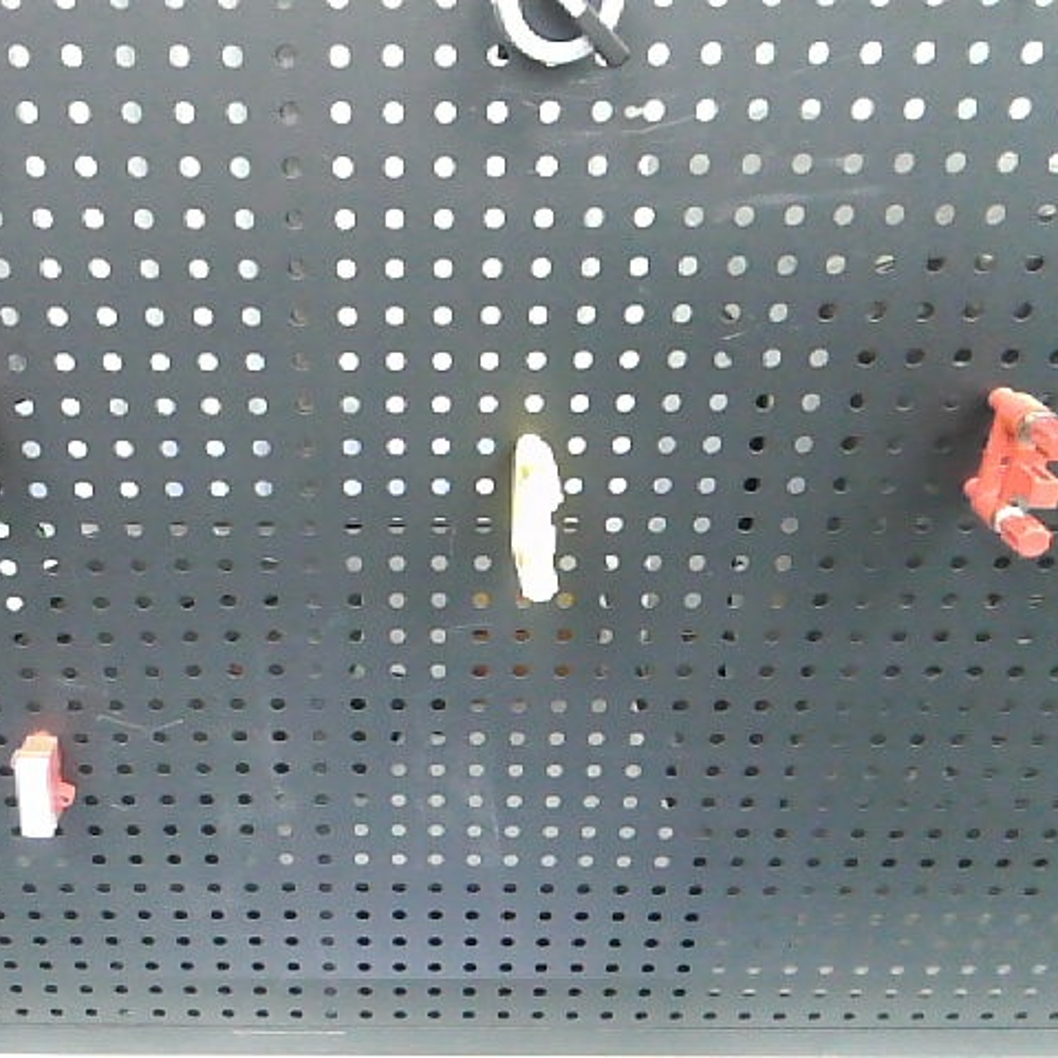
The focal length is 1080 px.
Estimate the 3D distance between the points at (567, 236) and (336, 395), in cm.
9.3
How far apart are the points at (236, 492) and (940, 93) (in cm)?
25.9
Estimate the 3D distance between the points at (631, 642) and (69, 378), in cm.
22.5
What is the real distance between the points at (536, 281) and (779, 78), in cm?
9.3
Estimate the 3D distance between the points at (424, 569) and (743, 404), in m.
0.128
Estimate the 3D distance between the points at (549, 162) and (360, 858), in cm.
29.0
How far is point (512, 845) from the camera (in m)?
0.457
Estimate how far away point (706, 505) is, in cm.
38.9
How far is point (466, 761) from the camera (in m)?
0.437
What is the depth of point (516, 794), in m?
0.445
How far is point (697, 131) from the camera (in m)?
0.335
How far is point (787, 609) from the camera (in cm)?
41.1
